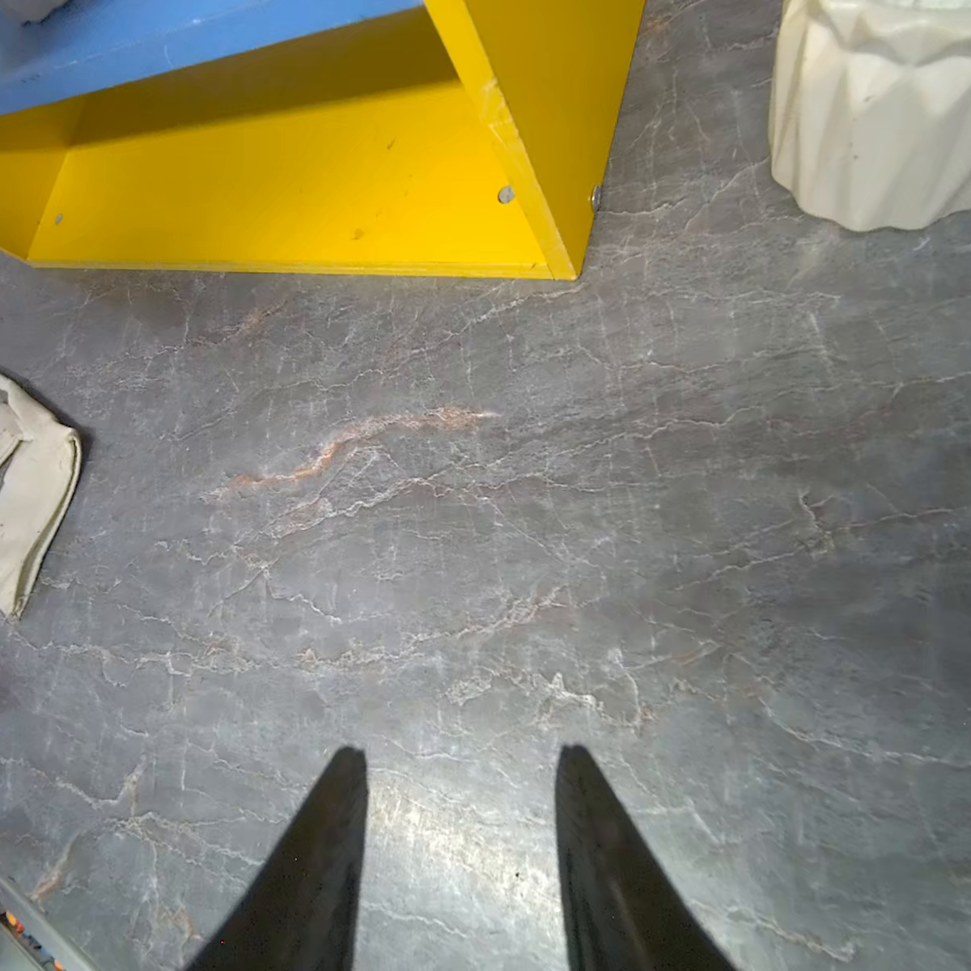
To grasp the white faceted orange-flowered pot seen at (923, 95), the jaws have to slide right.
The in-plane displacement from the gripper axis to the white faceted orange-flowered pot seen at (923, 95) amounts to 13.3 centimetres to the right and 10.8 centimetres up.
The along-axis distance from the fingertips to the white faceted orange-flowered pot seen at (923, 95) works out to 12.3 centimetres.
